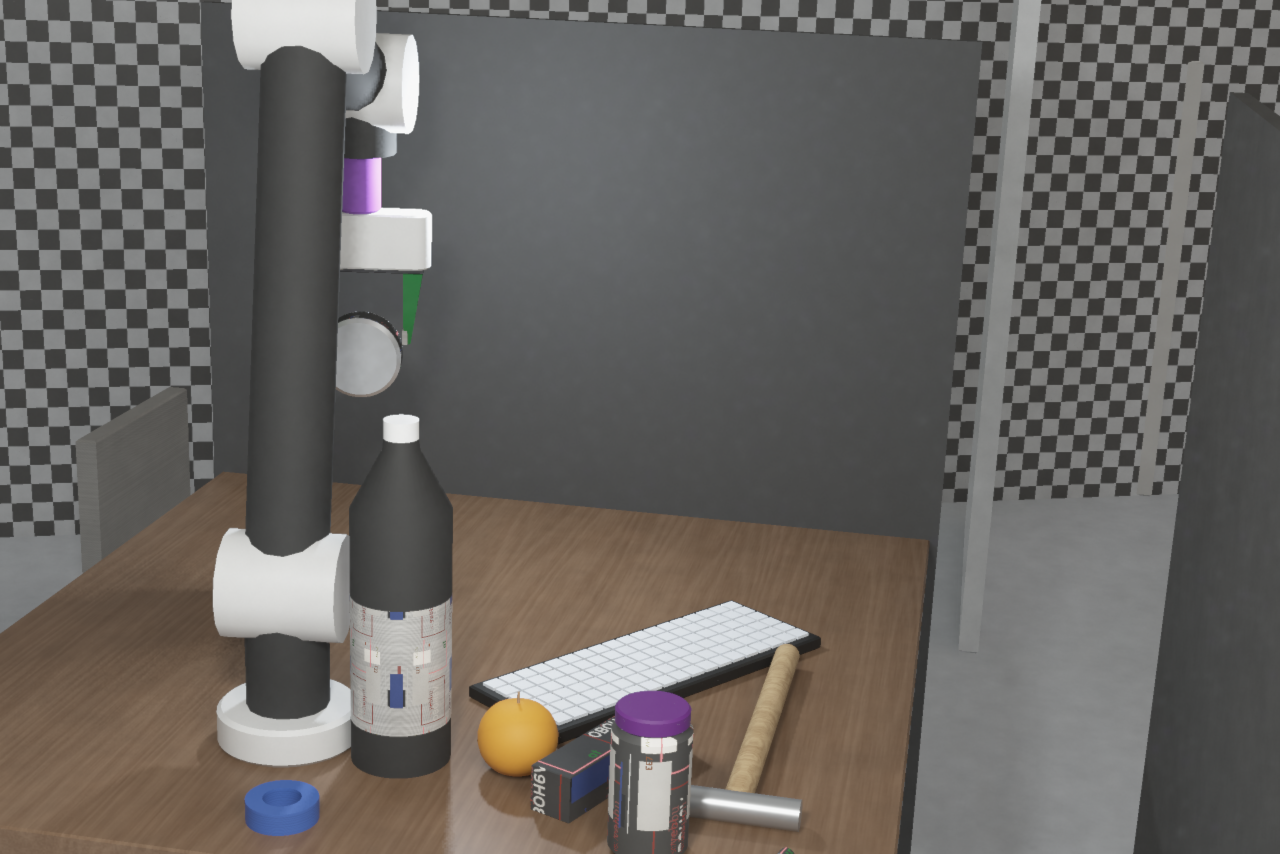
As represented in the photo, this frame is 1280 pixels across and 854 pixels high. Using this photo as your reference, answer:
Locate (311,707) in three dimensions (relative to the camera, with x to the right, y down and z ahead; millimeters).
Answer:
(-290, 248, 1604)

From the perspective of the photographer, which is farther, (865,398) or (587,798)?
(865,398)

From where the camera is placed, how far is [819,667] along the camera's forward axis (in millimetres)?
1835

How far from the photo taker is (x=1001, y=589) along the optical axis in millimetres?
3748

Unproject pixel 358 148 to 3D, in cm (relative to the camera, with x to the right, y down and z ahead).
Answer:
(-27.6, -27.3, 178.0)

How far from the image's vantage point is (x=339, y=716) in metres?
1.606

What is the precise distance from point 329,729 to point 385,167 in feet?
2.812

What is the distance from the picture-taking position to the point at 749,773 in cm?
155.4

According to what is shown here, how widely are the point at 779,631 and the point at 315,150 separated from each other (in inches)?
27.50

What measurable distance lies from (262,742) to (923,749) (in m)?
1.675

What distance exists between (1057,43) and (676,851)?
2.971 metres

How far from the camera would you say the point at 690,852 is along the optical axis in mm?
1470

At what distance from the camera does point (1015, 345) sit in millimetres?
4205

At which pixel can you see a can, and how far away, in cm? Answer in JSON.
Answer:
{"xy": [366, 354], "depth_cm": 186.6}

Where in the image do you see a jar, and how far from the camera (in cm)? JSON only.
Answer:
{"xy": [650, 774], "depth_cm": 141.8}

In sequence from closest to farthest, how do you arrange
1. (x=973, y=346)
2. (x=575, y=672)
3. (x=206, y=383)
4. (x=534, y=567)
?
(x=575, y=672) < (x=534, y=567) < (x=206, y=383) < (x=973, y=346)

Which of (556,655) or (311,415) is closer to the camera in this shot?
(311,415)

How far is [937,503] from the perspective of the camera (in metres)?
2.203

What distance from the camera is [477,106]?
7.139 feet
